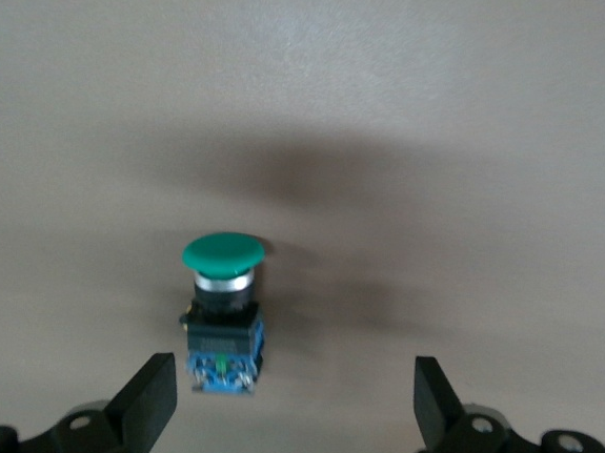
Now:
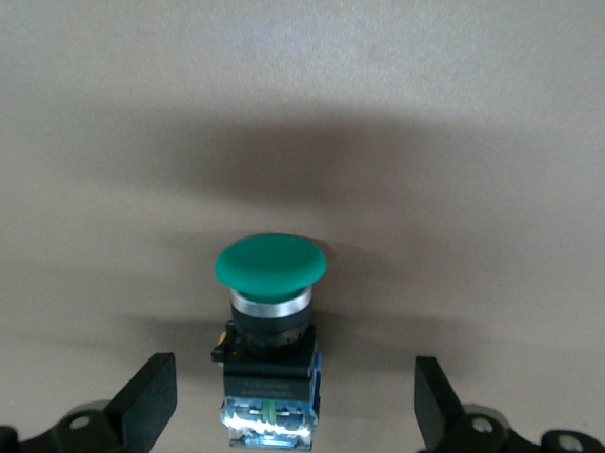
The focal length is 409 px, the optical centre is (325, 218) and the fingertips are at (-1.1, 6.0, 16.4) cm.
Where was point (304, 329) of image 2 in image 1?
[247, 301]
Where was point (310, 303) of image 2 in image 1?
[253, 281]
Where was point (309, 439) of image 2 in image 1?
[252, 387]
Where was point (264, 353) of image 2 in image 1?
[217, 318]
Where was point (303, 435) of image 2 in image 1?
[246, 383]
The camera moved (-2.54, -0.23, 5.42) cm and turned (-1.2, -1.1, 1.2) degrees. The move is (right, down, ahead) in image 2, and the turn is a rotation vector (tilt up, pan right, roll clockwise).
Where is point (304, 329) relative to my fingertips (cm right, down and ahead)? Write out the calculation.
Same point in image 1: (247, 301)
Lens distortion: small
With the camera's turn undone = (247, 301) rotated by (1.2, 1.1, -1.2) degrees = (257, 293)
Shift in x = 257 - 304 = -47 px
Pixels from centre = 257 - 325 = -68 px
Depth = (focal length * move right - pixels from centre * move ahead) / shift = (409 * (-2.54) - (-68) * 5.42) / (-47) = (-1038.86 - (-368.56)) / (-47) = -670.3 / (-47) = 14.3 cm
Right of the camera = (x - centre x) * depth / focal length = (304 - 325) * 14.3 / 409 = -0.7 cm
Down from the camera = (y - centre y) * depth / focal length = (329 - 218) * 14.3 / 409 = 3.9 cm
From the fingertips = (right, down, depth) - fingertips = (-0.7, 3.9, 14.3) - (-1.1, 6.0, 16.4) = (0.4, -2.1, -2.1) cm
Would closing now pinch that exact spot? no
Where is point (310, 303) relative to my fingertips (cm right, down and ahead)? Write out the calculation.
Same point in image 1: (253, 281)
Lens distortion: small
With the camera's turn undone = (253, 281) rotated by (1.2, 1.1, -1.2) degrees = (263, 273)
Shift in x = 263 - 310 = -47 px
Pixels from centre = 263 - 325 = -62 px
Depth = (focal length * move right - pixels from centre * move ahead) / shift = (409 * (-2.54) - (-62) * 5.42) / (-47) = (-1038.86 - (-336.04)) / (-47) = -702.82 / (-47) = 15.0 cm
Right of the camera = (x - centre x) * depth / focal length = (310 - 325) * 15.0 / 409 = -0.6 cm
Down from the camera = (y - centre y) * depth / focal length = (303 - 218) * 15.0 / 409 = 3.1 cm
From the fingertips = (right, down, depth) - fingertips = (-0.6, 3.1, 15.0) - (-1.1, 6.0, 16.4) = (0.5, -2.9, -1.4) cm
Would closing now pinch that exact spot? no
